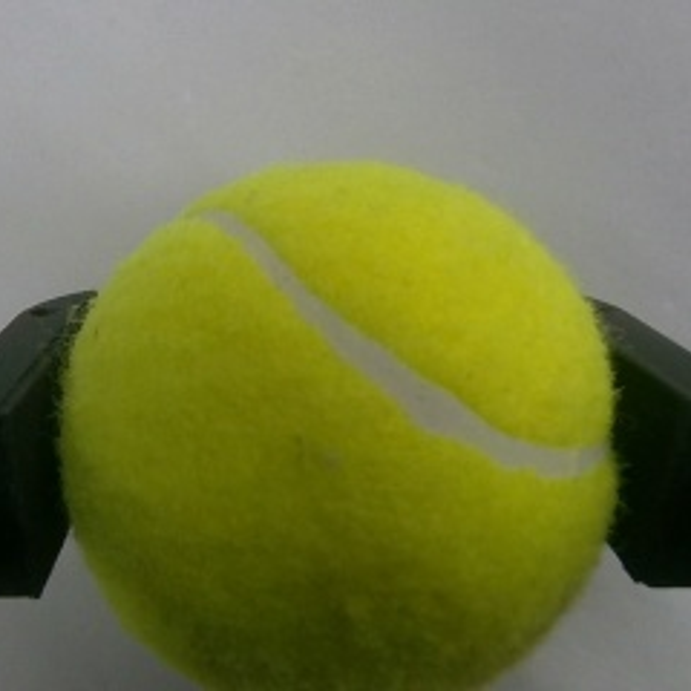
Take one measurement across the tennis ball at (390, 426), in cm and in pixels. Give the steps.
Physical size ~ 6.4 cm
Opposite edges: (64, 426), (608, 426)
Size in pixels = 608 - 64 = 544 px
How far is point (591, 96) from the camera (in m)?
0.12
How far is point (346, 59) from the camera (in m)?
0.12
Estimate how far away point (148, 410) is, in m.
0.07
